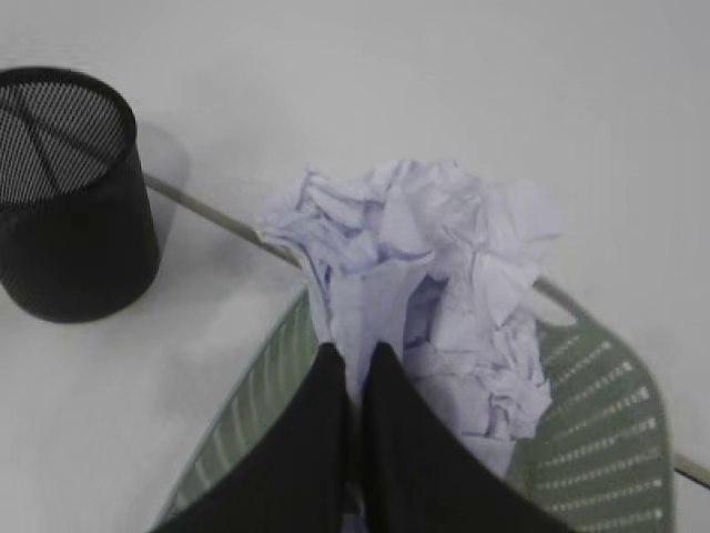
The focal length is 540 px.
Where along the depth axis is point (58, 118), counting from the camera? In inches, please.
Point (58, 118) sits about 10.7 in away.
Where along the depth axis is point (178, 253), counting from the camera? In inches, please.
Point (178, 253) sits about 12.7 in away.
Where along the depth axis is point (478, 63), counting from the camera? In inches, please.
Point (478, 63) sits about 19.3 in away.
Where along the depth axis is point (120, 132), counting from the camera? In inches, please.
Point (120, 132) sits about 10.5 in away.
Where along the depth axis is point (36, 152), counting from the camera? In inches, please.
Point (36, 152) sits about 11.1 in away.
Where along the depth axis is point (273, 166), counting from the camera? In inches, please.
Point (273, 166) sits about 15.0 in away.
